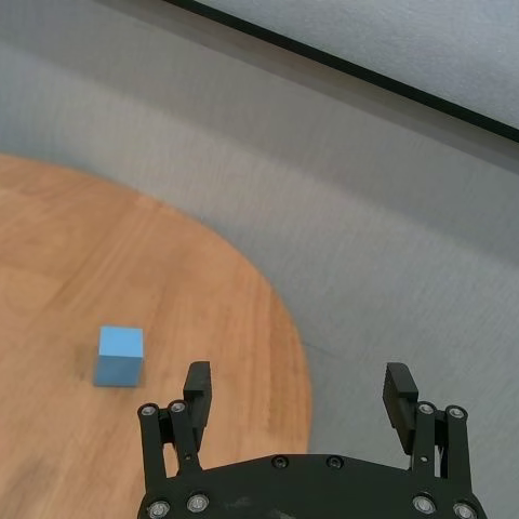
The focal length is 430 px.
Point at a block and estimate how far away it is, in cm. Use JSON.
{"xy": [120, 361], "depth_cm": 29.5}
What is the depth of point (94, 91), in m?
0.557
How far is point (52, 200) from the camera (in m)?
0.499
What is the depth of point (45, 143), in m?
0.608
